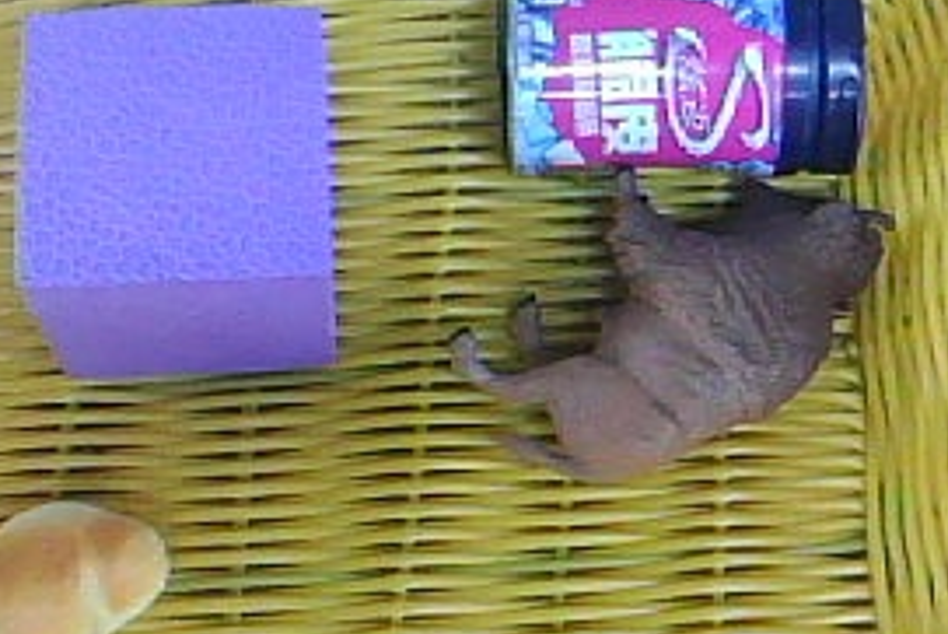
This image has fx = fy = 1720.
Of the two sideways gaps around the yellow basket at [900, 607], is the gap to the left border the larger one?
yes

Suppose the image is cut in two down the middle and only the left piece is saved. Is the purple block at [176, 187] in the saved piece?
yes

